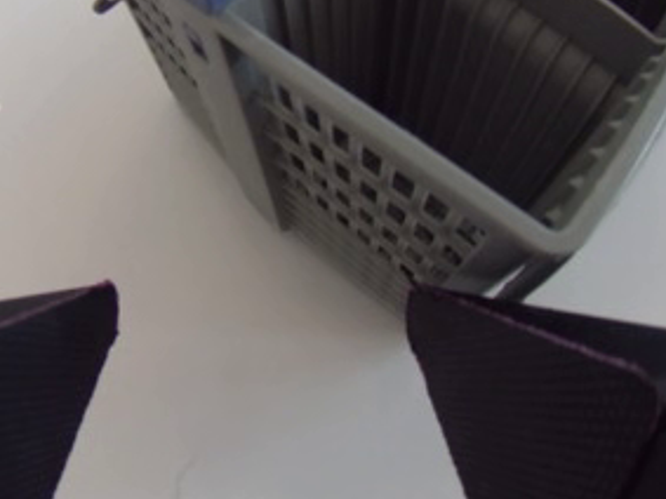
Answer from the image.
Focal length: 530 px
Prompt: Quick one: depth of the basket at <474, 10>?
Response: 12.8 centimeters

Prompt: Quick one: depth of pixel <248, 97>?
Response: 11.2 centimeters

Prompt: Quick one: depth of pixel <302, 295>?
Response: 18.7 centimeters

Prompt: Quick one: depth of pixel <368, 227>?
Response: 12.2 centimeters

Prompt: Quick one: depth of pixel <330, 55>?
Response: 14.2 centimeters

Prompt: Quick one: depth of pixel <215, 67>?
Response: 10.5 centimeters

